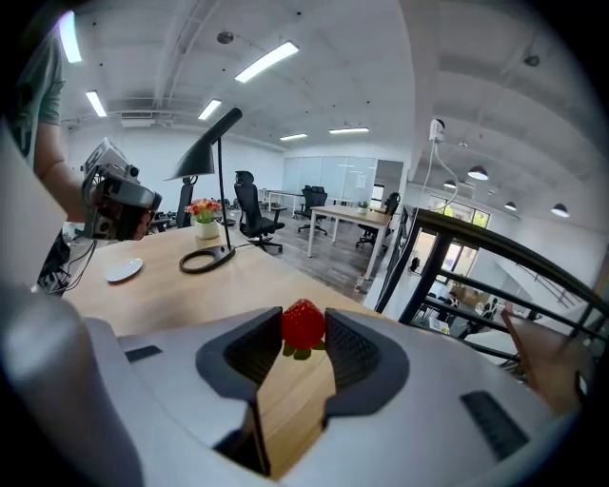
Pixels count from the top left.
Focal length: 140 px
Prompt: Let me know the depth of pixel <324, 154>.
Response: About 5.199 metres

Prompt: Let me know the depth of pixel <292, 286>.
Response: About 0.396 metres

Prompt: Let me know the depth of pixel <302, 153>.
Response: About 5.691 metres

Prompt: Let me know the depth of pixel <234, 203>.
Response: About 5.488 metres

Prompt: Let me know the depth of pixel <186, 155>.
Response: About 0.305 metres

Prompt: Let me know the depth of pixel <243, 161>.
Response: About 5.153 metres

